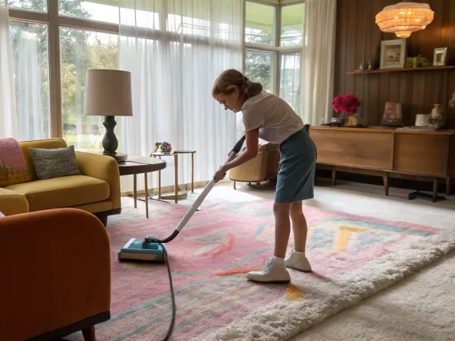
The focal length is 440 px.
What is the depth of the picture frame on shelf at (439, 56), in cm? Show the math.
Edge pixels: (440, 47), (440, 66)
True size ≈ 20.4 cm
Size in pixels = 66 - 47 = 19 px
Distance from the camera = focal length · true size / size in pixels = 440 · 20.4 / 19 = 472.4 cm
